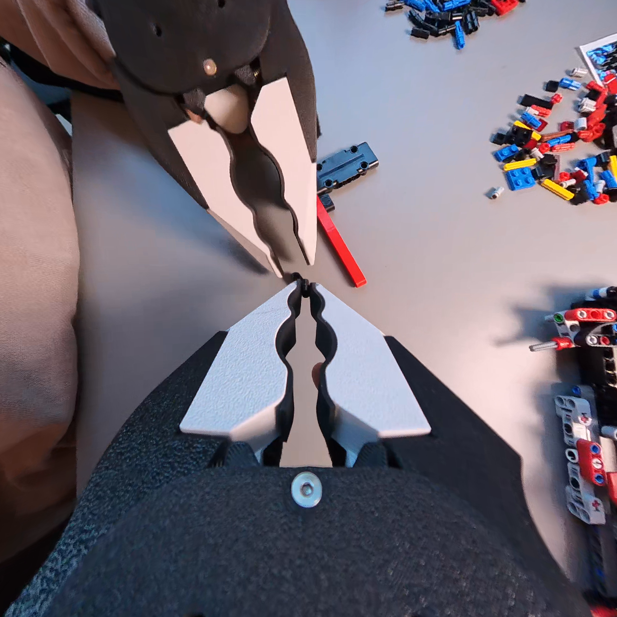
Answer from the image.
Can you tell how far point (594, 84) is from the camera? 211 mm
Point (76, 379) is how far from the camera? 184 mm
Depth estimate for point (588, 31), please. 223 mm
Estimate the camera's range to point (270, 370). 80 mm
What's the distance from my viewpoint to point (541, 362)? 183 mm
